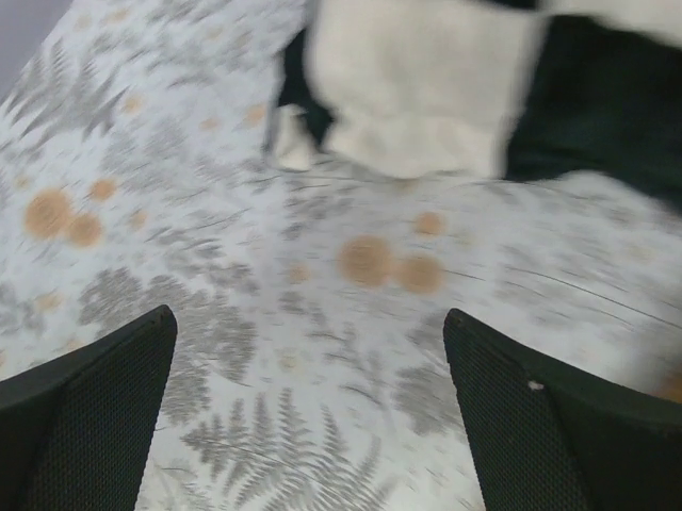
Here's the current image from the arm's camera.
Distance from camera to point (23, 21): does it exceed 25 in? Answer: no
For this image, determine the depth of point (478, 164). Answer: about 13.3 in
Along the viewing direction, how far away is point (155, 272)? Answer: about 14.3 in
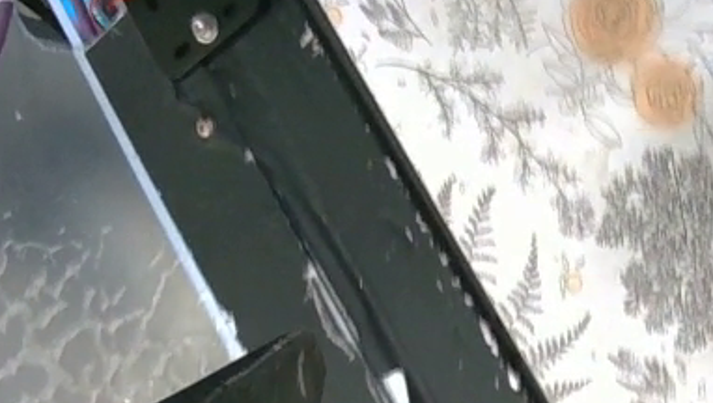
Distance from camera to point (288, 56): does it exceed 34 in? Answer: no
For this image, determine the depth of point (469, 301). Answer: about 14.5 in
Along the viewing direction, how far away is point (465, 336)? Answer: about 14.5 in
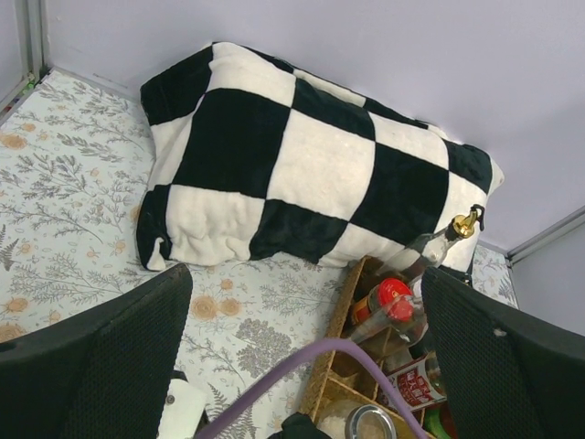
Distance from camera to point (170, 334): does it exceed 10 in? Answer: no
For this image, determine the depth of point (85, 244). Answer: about 22.9 in
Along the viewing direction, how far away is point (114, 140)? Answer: about 27.7 in
